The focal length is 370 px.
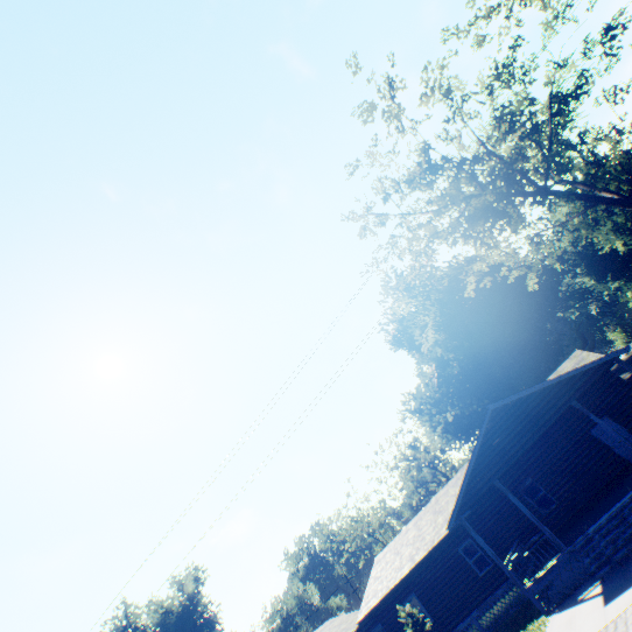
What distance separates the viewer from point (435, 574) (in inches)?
890

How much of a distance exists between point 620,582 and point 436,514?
43.3 ft

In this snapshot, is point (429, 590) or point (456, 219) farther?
point (429, 590)

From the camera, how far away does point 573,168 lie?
907 inches

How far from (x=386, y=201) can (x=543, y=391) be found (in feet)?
40.1

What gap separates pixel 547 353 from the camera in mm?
39928

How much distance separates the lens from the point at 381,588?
78.0ft

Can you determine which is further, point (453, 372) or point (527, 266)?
point (527, 266)

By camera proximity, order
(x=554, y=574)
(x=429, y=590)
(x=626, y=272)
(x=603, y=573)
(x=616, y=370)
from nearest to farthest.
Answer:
(x=603, y=573) < (x=554, y=574) < (x=429, y=590) < (x=616, y=370) < (x=626, y=272)

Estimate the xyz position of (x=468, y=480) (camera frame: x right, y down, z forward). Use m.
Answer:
(7.36, 7.93, 18.30)

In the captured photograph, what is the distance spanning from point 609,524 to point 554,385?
5.49 m

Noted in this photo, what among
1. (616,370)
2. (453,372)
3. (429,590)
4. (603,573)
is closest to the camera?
(603,573)

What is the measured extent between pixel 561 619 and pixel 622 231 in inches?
1840

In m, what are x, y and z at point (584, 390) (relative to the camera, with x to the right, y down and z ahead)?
(11.82, 3.23, 16.71)

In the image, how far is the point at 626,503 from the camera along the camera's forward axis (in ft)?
48.7

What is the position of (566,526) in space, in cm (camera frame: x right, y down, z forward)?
(1300, 1088, 1984)

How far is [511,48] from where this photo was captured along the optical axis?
1536 centimetres

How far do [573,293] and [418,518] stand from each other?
37.9m

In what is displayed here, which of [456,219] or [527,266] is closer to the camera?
[456,219]

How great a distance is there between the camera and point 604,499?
59.9 feet

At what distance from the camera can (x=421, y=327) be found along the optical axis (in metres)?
42.8

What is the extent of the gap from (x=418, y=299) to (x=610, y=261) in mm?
31055

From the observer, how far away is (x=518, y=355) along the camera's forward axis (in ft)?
129
